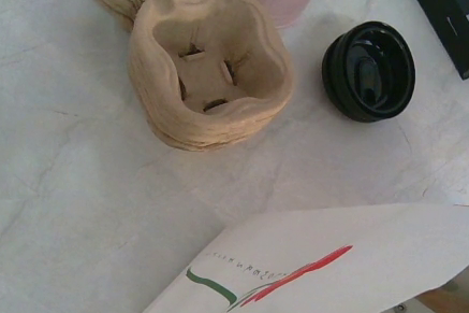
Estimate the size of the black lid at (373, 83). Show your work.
Physical size ≈ 8.5 cm
Opposite edges: (349, 33), (390, 116)
Apparent size = sqrt((390 - 349)^2 + (116 - 33)^2) = 93 px
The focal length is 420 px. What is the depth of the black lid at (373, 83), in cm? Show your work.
Depth = focal length * physical size / apparent size = 420 * 8.5 / 93 = 38.4 cm
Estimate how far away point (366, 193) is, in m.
0.408
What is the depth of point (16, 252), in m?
0.299
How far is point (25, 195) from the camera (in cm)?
30.9
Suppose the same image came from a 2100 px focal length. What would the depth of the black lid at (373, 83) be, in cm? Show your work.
Depth = focal length * physical size / apparent size = 2100 * 8.5 / 93 = 191.9 cm
